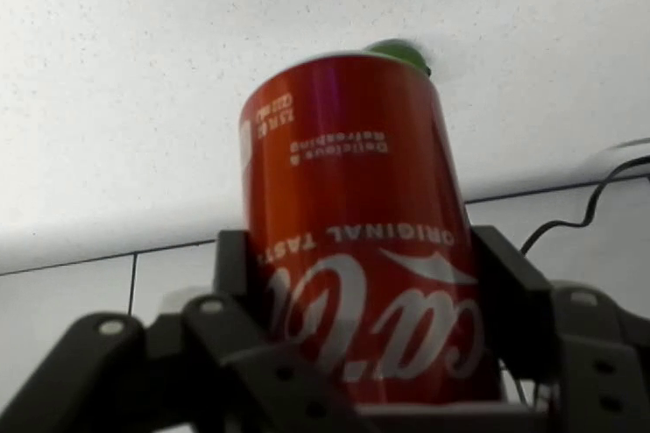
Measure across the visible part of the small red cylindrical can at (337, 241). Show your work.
True size: about 5.2 cm
Edge pixels: (253, 257), (466, 217)
Apparent size = sqrt((466 - 253)^2 + (257 - 217)^2) = 217 px
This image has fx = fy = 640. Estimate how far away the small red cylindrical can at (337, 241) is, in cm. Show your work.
Distance from the camera = focal length * true size / apparent size = 640 * 5.2 / 217 = 15.3 cm
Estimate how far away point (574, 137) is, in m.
0.648
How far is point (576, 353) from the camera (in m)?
0.099
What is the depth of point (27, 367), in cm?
71.6
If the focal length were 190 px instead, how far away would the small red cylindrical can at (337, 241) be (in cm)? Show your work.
Distance from the camera = focal length * true size / apparent size = 190 * 5.2 / 217 = 4.6 cm
